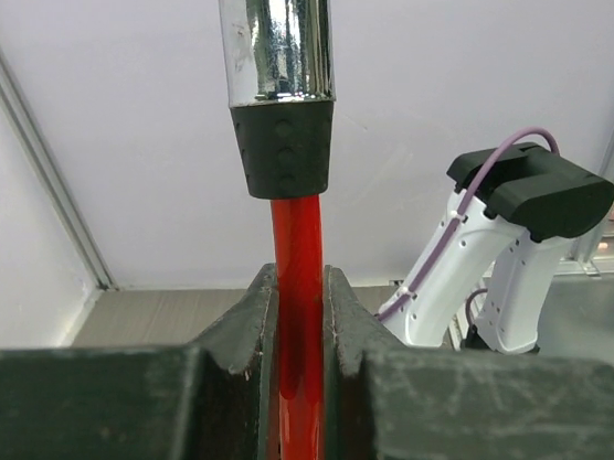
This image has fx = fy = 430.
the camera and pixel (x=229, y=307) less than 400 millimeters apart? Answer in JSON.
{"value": false}
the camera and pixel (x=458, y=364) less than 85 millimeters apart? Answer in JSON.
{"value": true}
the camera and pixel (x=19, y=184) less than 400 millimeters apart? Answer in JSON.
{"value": false}
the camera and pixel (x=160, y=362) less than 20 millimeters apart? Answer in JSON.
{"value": false}
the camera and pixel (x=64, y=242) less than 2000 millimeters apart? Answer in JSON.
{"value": true}
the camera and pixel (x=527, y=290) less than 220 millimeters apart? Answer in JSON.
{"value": false}
